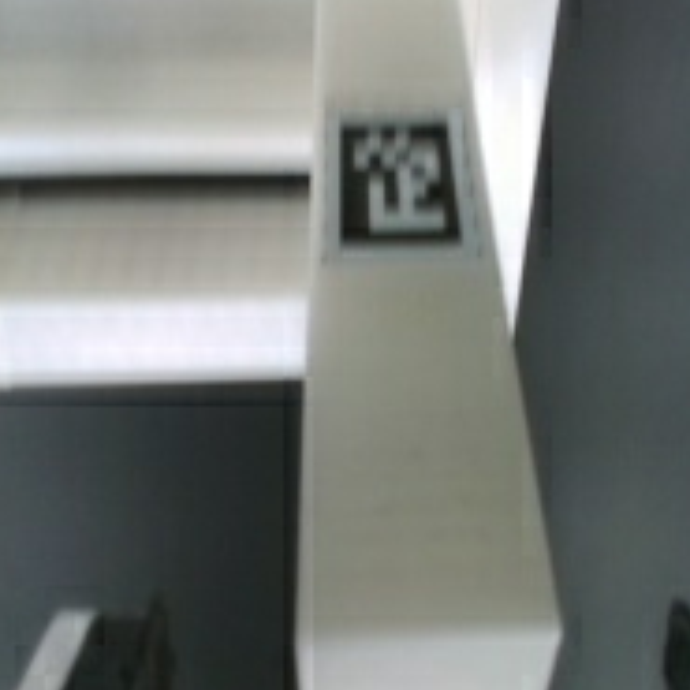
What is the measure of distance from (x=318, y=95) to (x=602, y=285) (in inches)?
6.28

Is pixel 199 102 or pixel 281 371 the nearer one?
pixel 199 102

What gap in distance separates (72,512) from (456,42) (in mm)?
236

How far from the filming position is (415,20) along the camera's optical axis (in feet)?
0.41

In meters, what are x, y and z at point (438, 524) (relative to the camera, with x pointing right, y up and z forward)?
(0.012, -0.013, 0.073)

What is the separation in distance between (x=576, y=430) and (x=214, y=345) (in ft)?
0.53

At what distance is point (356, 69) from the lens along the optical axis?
117mm

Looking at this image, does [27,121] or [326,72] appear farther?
[27,121]

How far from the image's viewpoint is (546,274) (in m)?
0.23

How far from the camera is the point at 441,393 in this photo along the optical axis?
8.2 cm

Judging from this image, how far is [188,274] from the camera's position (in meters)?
0.20

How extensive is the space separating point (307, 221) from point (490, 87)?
0.07 m

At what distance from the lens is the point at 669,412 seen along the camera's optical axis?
0.847 feet

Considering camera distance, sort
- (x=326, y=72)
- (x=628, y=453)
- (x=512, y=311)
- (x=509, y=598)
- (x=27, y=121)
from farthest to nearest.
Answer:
(x=628, y=453) > (x=512, y=311) > (x=27, y=121) > (x=326, y=72) > (x=509, y=598)

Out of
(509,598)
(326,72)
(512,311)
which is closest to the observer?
(509,598)

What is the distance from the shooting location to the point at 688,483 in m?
0.28

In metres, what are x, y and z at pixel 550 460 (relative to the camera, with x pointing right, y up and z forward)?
(0.096, -0.030, 0.270)

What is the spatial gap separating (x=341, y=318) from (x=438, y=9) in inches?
2.26

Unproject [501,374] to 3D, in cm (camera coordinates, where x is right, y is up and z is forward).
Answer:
(2.2, -0.2, 8.3)

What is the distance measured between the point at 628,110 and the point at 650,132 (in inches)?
0.43

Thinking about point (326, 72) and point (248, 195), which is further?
point (248, 195)

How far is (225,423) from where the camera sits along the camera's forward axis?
26.1cm

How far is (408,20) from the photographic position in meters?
0.12
